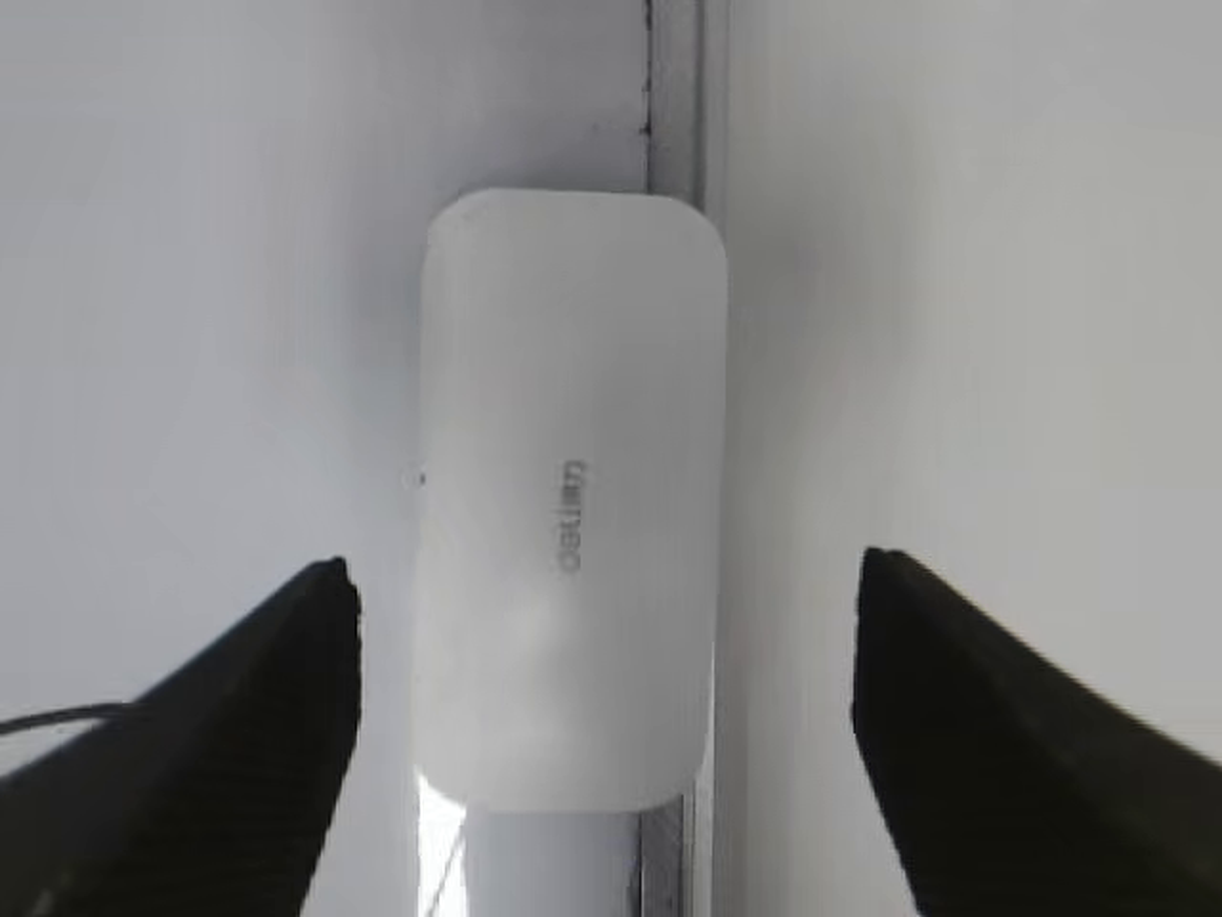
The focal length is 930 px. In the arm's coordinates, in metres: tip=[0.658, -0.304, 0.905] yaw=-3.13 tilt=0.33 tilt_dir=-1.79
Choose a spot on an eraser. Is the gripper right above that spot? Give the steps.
Eraser: pixel (569, 524)
Where the gripper would land: (571, 506)
Gap right in the image ≈ -0.001 m
Gap up in the image ≈ -0.004 m
Image right, in the arm's axes = (cos(yaw), sin(yaw)) = (cos(-3.13), sin(-3.13)) = (-1.000, -0.012)
Image up, in the arm's axes = (-sin(yaw), cos(yaw)) = (0.012, -1.000)
Move = gap right · image right + gap up · image up = -0.001 · (-1.000, -0.012) + (-0.004) · (0.012, -1.000) = (0.001, 0.004) m
Target = tip + move = (0.658, -0.304) + (0.001, 0.004) = (0.659, -0.300) m
Distance to move = √(0.001² + 0.004²) = 0.004 m
Lined up (within 0.02 m)? 0.004 < 0.02, so yes
